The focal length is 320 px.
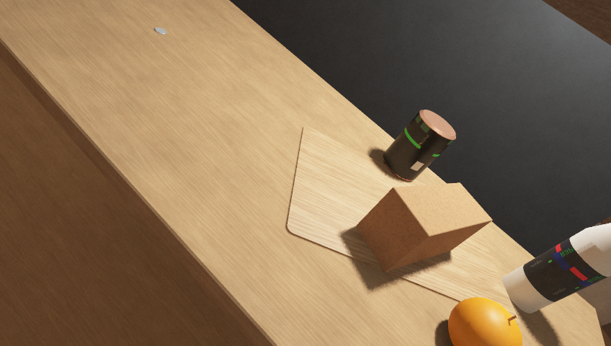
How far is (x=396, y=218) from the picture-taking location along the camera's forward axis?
38.1cm

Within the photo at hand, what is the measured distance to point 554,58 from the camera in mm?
744

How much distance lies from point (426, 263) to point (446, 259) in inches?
1.88

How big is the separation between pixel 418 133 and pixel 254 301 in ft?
1.233

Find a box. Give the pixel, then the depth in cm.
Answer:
(421,223), 35.9 cm

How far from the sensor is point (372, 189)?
0.512m

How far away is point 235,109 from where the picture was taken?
1.600 feet

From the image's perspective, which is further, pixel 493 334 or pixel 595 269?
pixel 595 269

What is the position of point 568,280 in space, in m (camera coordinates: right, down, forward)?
(0.353, 0.144, 0.436)

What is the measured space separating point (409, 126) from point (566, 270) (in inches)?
11.63

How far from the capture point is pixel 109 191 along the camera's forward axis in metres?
1.309

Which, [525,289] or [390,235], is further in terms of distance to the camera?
[525,289]

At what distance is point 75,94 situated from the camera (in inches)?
14.25

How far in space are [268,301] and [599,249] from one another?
16.54 inches

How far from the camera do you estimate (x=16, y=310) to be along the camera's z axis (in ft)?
3.032

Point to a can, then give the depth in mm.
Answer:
[418, 145], 534 mm

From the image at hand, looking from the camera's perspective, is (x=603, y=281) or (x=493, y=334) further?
(x=603, y=281)

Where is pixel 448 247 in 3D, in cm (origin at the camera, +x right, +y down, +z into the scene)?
(20.5, 10.7, 46.5)

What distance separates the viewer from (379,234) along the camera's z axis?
0.401 metres
